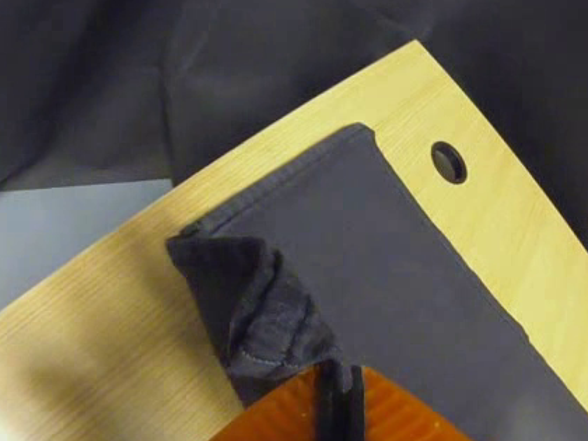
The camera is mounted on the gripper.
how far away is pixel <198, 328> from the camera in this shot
approx. 10.6in
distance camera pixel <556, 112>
approx. 19.7in
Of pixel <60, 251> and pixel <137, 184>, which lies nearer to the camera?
pixel <60, 251>
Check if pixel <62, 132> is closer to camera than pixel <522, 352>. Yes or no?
no
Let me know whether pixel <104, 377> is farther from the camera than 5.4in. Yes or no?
yes
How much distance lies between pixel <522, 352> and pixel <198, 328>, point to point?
approx. 12.7in
